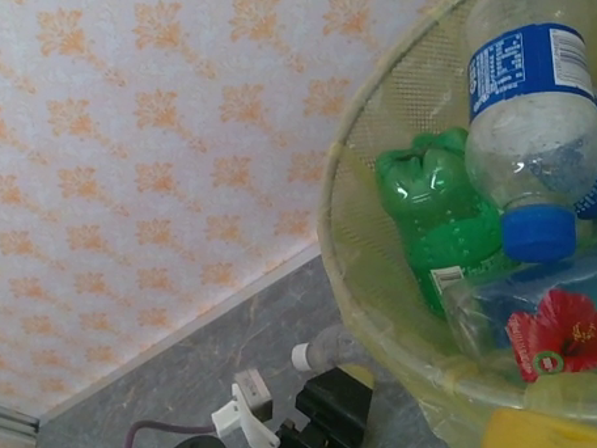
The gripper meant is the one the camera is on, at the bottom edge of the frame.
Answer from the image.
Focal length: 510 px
### Which one's nearer to the gripper jaws — the bin @ (337, 256) or the green bottle @ (441, 211)?
(A) the bin
(B) the green bottle
(A) the bin

### teleop check: sideways distance from claw to the red-labelled bottle @ (572, 322)?
(A) right by 15.9 cm
(B) left by 15.9 cm
(A) right by 15.9 cm

### Along the line the hand is pointing, how far ahead of the fingertips does the red-labelled bottle @ (572, 322) lie?
(A) 6.4 cm
(B) 12.3 cm
(B) 12.3 cm

